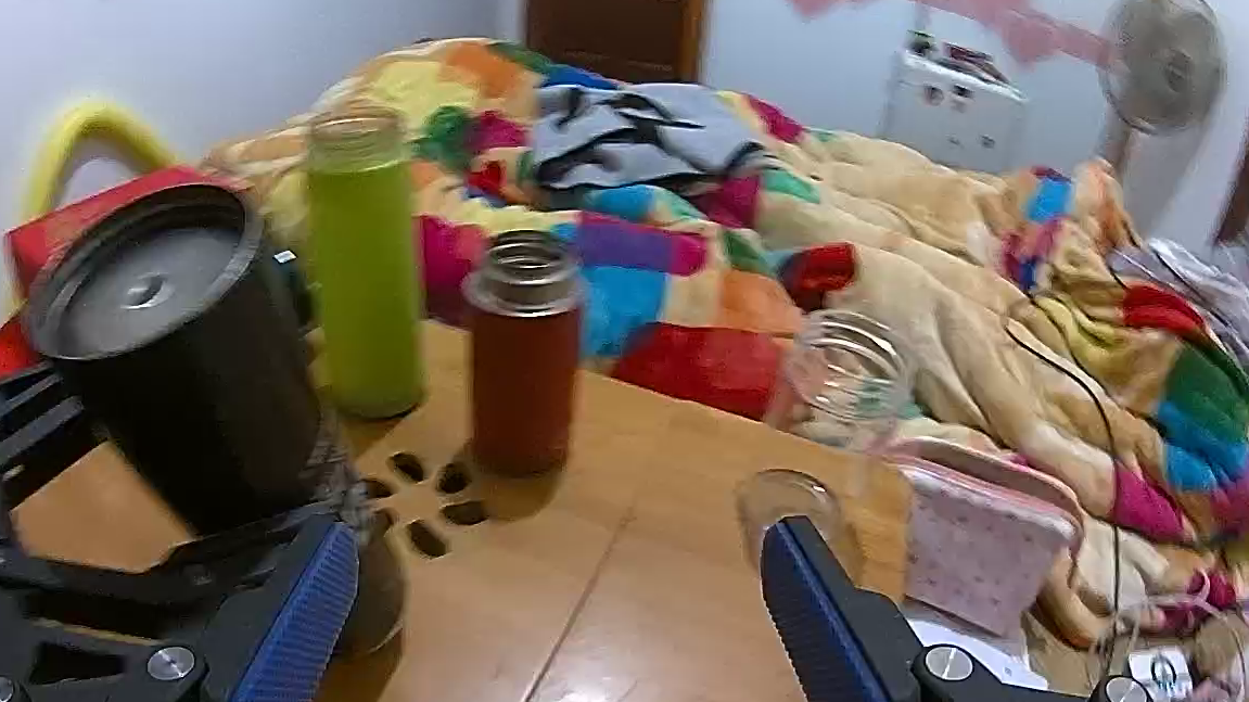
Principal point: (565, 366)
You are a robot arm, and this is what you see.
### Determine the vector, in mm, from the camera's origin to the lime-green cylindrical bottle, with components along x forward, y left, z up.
[353, 101, 42]

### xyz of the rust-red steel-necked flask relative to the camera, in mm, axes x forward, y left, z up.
[328, 13, 2]

